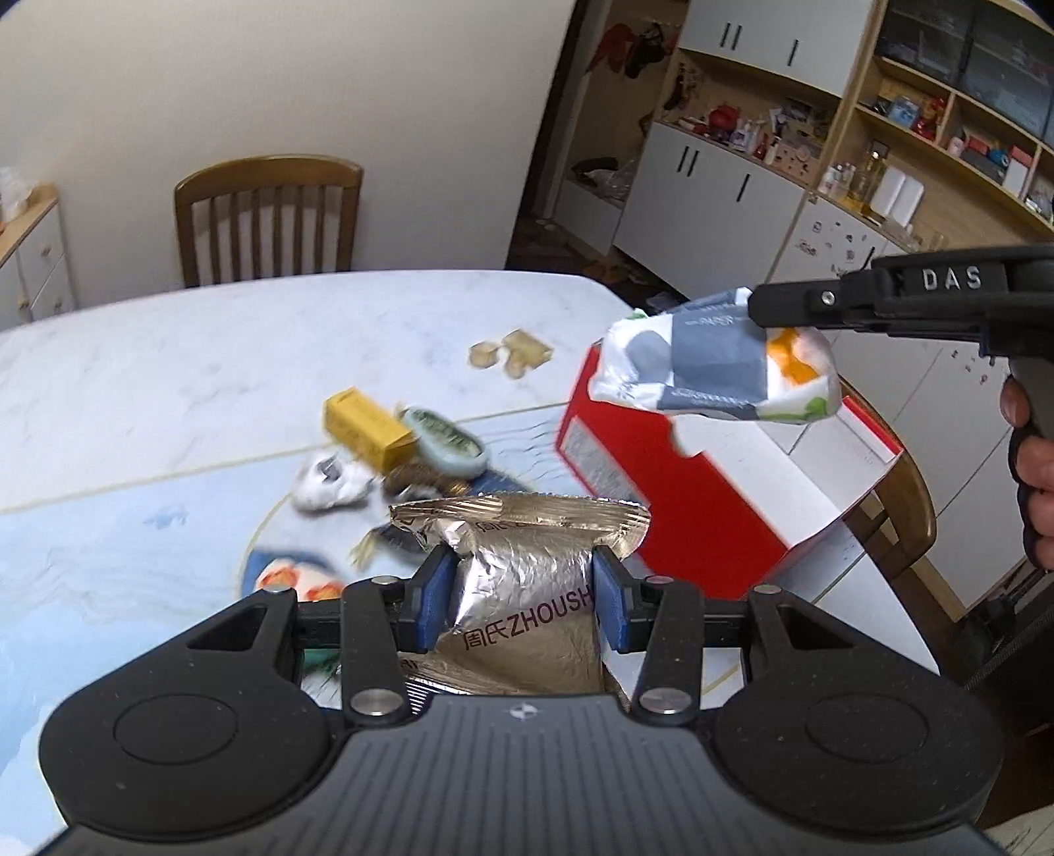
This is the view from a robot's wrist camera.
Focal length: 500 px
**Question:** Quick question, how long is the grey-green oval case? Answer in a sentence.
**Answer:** It comes to about 3.1 in.

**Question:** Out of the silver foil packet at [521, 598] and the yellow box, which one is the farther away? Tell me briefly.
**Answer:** Looks like the yellow box.

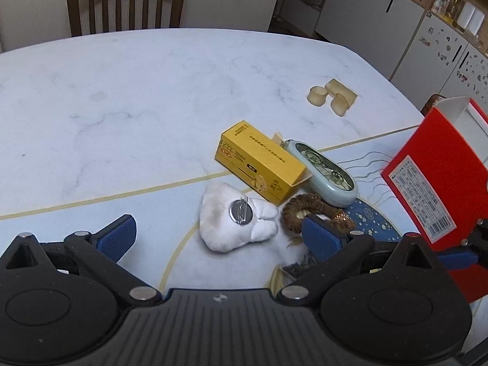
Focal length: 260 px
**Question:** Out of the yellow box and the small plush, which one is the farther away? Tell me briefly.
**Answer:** Looks like the yellow box.

